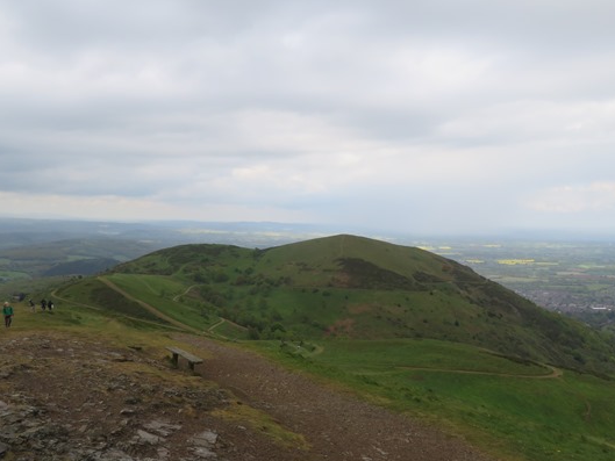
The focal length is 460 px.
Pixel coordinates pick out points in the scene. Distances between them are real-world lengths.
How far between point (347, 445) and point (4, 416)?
13.8 meters

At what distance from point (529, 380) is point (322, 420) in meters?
45.7

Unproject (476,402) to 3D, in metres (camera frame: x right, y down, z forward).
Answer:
(17.98, 18.59, 47.43)

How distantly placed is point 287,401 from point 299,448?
23.2 ft

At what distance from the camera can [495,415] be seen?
33204mm

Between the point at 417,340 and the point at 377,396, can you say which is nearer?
the point at 377,396

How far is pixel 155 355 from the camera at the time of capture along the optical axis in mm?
28792

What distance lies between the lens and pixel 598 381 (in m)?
64.9

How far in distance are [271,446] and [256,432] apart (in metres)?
1.20

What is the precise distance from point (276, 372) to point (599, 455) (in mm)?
20606

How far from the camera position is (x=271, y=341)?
56599mm

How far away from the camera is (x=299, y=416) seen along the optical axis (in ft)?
77.1

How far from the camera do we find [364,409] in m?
26.3

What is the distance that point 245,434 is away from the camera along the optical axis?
18.5 meters

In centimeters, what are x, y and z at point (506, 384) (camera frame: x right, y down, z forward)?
(2440, 1926, 5475)

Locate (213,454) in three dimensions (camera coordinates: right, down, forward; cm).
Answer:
(-342, 823, 1601)

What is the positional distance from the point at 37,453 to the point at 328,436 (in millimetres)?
12592

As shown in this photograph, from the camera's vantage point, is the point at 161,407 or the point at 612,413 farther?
the point at 612,413

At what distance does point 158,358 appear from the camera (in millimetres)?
28367

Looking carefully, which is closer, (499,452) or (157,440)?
(157,440)

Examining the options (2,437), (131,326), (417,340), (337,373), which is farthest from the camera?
(417,340)

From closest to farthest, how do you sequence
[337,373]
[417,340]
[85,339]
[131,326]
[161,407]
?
[161,407]
[85,339]
[337,373]
[131,326]
[417,340]

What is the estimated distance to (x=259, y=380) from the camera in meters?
29.1
